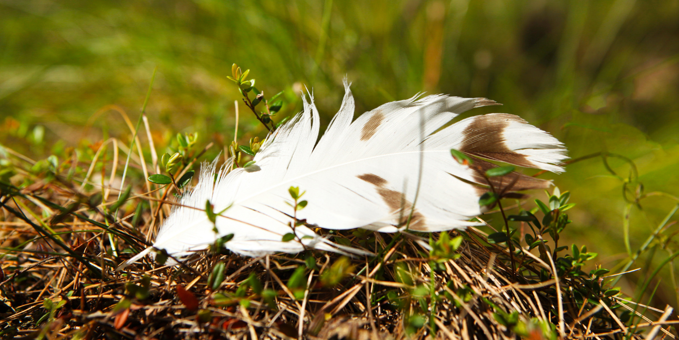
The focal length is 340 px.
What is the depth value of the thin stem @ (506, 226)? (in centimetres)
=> Close to 7.5 cm.
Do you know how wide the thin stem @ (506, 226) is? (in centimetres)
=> roughly 0.1 cm
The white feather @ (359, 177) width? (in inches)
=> 1.6 in or so.
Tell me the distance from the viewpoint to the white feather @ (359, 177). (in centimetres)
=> Roughly 8.3 cm from the viewpoint.
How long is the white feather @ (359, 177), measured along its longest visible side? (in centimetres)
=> Roughly 10.9 cm at its longest.
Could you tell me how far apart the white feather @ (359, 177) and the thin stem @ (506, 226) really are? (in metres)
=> It comes to 0.034 m.
